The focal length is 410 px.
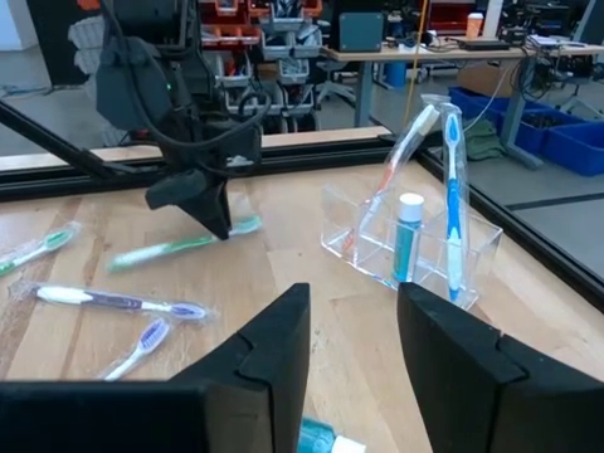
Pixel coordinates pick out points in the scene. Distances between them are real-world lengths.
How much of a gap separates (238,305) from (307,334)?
322 millimetres

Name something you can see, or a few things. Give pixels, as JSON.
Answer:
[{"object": "clear pouch", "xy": [415, 252]}]

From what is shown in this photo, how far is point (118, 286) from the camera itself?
1.392 feet

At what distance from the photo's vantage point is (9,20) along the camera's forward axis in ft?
13.73

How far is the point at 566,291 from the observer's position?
414 millimetres

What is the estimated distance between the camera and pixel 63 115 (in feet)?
10.84

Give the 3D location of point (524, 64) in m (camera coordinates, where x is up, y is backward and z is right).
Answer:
(1.075, -2.648, 1.477)

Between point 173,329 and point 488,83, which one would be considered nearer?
point 173,329

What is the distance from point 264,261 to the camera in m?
0.46

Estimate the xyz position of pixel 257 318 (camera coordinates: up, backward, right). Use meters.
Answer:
(-0.019, -0.082, -0.009)

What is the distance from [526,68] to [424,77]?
1642mm

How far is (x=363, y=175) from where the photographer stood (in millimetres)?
654

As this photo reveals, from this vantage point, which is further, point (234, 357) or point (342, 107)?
point (342, 107)

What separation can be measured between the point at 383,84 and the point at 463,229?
4062 millimetres

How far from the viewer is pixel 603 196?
2411 mm

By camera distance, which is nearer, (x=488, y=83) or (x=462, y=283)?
(x=462, y=283)

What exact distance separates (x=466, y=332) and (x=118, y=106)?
35.6cm

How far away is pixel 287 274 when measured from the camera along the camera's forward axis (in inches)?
17.31
